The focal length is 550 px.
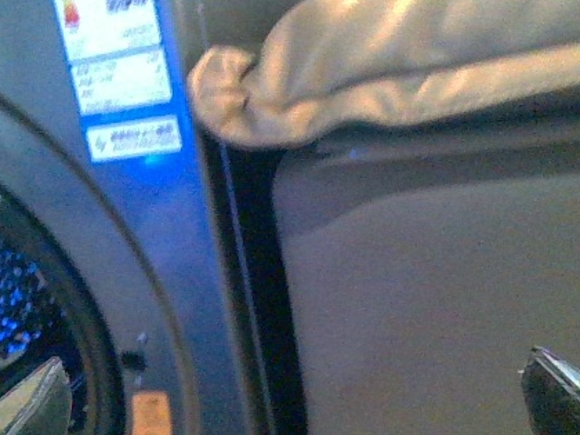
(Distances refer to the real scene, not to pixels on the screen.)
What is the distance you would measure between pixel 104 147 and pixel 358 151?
0.15 m

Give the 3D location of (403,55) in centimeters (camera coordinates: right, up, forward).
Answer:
(5.5, 7.9, 28.1)

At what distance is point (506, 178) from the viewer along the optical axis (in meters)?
0.29

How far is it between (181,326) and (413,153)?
184 millimetres

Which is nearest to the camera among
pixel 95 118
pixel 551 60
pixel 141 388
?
pixel 551 60

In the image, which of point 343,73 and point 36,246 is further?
point 36,246

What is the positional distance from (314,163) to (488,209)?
0.313 ft

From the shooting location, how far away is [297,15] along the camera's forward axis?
309 mm

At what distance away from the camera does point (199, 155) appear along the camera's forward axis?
314 millimetres

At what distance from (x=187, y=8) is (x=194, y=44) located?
0.02 metres

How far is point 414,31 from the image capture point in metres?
0.28

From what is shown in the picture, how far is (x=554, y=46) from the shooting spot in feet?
0.84

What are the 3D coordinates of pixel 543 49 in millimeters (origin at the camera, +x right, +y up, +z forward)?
(112, 75, 259)

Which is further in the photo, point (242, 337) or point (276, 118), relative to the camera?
point (242, 337)

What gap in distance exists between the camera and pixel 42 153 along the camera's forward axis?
0.34 m

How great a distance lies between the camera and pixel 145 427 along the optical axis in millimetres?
399

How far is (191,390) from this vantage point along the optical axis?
37.7 cm

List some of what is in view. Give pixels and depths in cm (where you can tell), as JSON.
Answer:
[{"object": "blue-white labels", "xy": [115, 29], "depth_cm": 29.8}, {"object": "clothes", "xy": [459, 29], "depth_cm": 27.3}, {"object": "grey cabinet", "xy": [445, 321]}]
